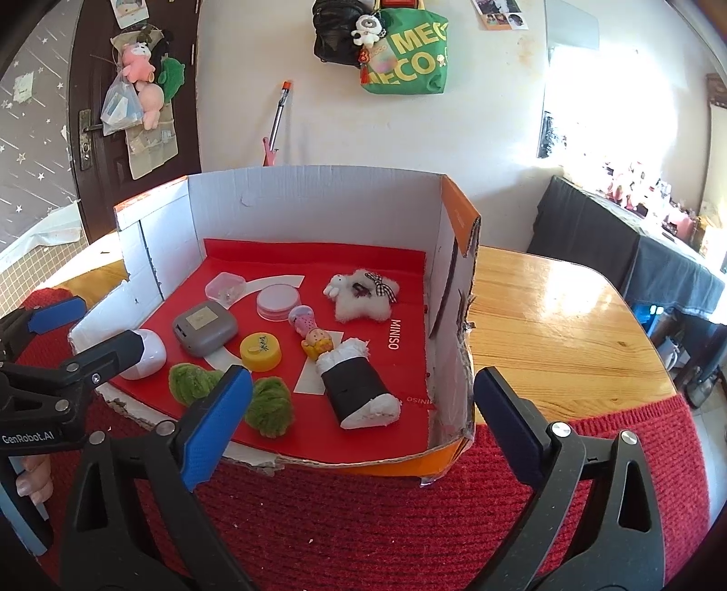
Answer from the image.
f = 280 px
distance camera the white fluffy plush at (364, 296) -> around 23.0 cm
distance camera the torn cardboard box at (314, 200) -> around 24.8 cm
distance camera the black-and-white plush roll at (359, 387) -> around 15.2 cm
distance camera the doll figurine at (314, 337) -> around 19.4 cm
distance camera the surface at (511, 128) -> around 83.5 cm
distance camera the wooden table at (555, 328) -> around 22.3 cm
